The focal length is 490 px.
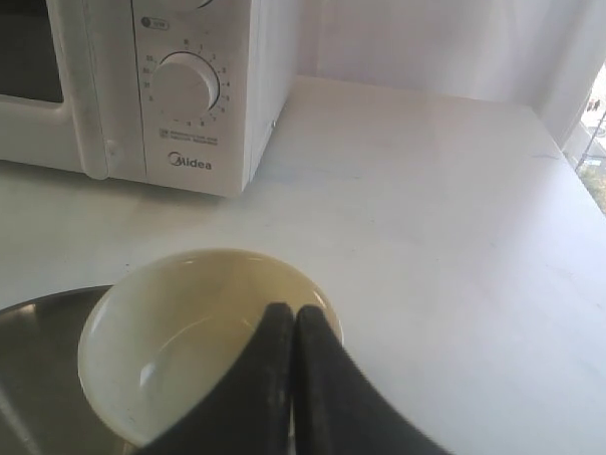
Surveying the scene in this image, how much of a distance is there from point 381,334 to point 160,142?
225mm

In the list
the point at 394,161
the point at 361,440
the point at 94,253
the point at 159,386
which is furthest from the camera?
the point at 394,161

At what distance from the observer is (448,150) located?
1.929 ft

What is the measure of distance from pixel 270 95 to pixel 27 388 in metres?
0.329

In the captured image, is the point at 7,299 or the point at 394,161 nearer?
the point at 7,299

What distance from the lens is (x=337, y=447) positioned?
6.5 cm

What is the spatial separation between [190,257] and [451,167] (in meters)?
0.352

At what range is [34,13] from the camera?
13.23 inches

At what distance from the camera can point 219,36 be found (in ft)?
1.086

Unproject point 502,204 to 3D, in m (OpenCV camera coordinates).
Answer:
(0.198, -0.023, 0.498)

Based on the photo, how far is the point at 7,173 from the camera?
1.526ft

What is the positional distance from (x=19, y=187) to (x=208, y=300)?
0.254 m

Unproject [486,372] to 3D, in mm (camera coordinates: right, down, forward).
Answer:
(118, 93, 326)

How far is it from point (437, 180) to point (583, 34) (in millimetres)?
373

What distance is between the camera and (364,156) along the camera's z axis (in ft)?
1.835

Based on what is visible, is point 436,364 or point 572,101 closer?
point 436,364

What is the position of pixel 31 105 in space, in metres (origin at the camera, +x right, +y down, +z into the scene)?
(-0.207, -0.093, 0.375)

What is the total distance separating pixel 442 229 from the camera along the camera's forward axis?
1.488 ft

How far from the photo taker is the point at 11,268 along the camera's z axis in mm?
366

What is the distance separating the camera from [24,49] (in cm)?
35.5

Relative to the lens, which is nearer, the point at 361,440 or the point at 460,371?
the point at 361,440

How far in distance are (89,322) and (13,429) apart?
6.6 cm

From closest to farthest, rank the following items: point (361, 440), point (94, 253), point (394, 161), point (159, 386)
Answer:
point (361, 440)
point (159, 386)
point (94, 253)
point (394, 161)
